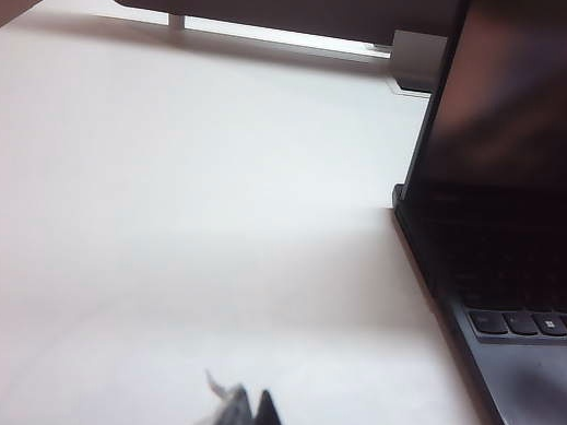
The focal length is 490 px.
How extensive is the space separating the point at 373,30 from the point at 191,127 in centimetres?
38.0

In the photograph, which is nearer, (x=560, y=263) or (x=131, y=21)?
(x=560, y=263)

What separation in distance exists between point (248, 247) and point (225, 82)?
0.312 meters

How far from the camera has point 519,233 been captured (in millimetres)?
370

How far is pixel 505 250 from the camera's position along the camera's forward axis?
35.0cm

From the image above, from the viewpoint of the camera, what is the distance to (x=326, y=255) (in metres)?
0.352

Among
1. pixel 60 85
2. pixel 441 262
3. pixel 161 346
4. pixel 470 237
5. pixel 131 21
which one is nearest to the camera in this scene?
pixel 161 346

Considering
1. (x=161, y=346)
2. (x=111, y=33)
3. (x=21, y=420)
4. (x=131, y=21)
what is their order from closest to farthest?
(x=21, y=420) → (x=161, y=346) → (x=111, y=33) → (x=131, y=21)

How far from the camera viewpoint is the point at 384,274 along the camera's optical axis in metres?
0.343

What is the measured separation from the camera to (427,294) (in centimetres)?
33.1

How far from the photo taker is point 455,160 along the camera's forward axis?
37.2 centimetres

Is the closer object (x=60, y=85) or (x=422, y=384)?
(x=422, y=384)

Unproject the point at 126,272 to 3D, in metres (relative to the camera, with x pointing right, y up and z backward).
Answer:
(-0.097, -0.037, -0.311)

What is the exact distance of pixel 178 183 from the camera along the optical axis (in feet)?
1.322

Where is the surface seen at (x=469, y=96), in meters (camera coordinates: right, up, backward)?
(0.131, 0.082, -0.346)

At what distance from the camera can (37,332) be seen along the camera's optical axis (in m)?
0.265

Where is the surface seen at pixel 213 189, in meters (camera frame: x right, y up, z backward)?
(-0.056, 0.019, -0.402)

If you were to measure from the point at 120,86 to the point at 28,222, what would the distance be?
0.820 ft

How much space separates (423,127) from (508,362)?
17.5cm

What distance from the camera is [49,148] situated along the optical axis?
41.9cm

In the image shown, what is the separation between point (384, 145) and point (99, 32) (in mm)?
426

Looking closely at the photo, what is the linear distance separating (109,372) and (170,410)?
0.038 m

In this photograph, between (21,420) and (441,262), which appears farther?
(441,262)
